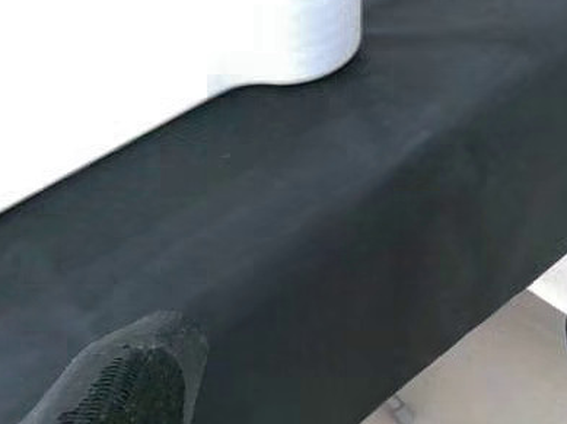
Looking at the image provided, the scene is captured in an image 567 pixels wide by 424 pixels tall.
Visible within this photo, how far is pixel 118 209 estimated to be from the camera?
234 millimetres

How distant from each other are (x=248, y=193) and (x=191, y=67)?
0.063 metres

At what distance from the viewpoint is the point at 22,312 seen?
209 mm

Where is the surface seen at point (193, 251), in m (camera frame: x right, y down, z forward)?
(-0.032, 0.014, 0.214)

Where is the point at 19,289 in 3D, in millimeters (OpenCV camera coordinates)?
(-92, 27, 216)

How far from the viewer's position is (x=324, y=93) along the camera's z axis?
0.259 meters

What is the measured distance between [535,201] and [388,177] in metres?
0.090

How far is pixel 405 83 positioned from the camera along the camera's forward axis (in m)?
0.257

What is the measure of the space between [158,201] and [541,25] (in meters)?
0.188

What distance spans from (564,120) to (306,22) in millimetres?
122

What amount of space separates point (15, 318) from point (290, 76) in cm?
14.3

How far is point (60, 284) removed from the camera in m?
0.214

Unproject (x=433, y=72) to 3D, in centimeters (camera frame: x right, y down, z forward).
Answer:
(6.6, -6.1, 25.9)

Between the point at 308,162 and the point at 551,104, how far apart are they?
112 millimetres

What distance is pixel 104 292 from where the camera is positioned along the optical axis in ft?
0.682

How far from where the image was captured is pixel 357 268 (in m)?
0.224

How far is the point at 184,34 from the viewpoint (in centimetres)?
25.1

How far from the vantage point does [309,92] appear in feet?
0.859
